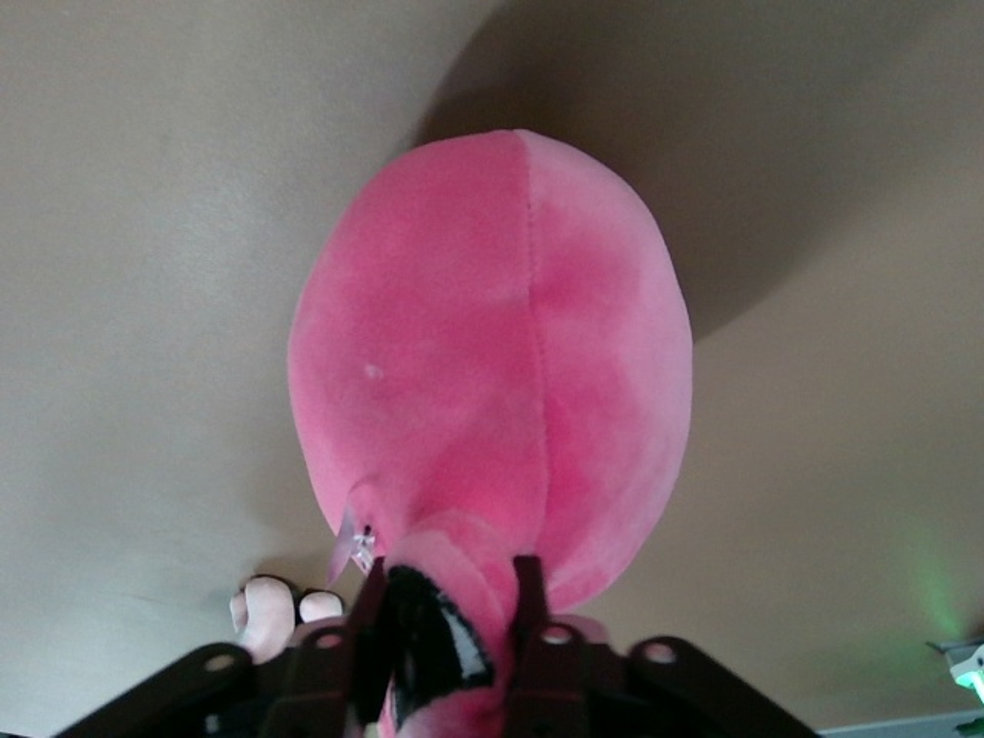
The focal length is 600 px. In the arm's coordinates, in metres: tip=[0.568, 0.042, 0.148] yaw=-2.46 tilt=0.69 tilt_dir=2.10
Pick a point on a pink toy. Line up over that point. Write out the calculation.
Pink toy: pixel (492, 352)
Going straight down, the gripper lands at: (508, 267)
Error right in the image ≈ 0.006 m, ignoring height (the point only appears left of the landing spot because of the viewpoint)
Error up in the image ≈ 0.058 m, ignoring height (the point only appears below the landing spot because of the viewpoint)
Image right, in the arm's axes = (cos(yaw), sin(yaw)) = (cos(-2.46), sin(-2.46)) = (-0.777, -0.630)
Image up, in the arm's axes = (-sin(yaw), cos(yaw)) = (0.630, -0.777)
Move = error right × image right + error up × image up = 0.006 × (-0.777, -0.630) + 0.058 × (0.630, -0.777) = (0.032, -0.049) m
Goal = tip + move = (0.568, 0.042) + (0.032, -0.049) = (0.600, -0.007) m
Distance to move = √(0.032² + (-0.049)²) = 0.059 m
Lined up already (within 0.02 m)? 0.059 ≥ 0.02, so no
